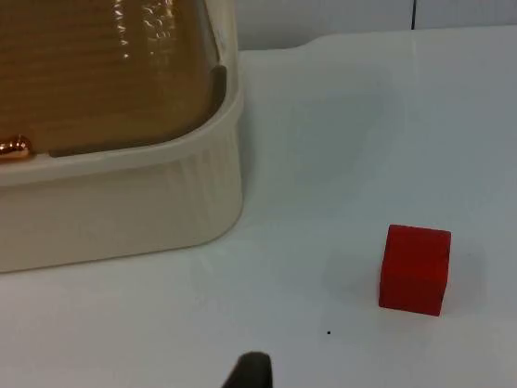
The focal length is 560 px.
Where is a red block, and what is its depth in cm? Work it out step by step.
Position in the image: (415, 268)
Edge pixels: (409, 311), (421, 227)
Size in the image = sqrt((421 - 409)^2 + (311 - 227)^2) = 85 px
Physical size: about 6.7 cm
Depth = focal length * physical size / size in the image = 560 * 6.7 / 85 = 44.1 cm
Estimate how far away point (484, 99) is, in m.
0.62
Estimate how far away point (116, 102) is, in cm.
41.2
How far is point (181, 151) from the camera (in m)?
0.41
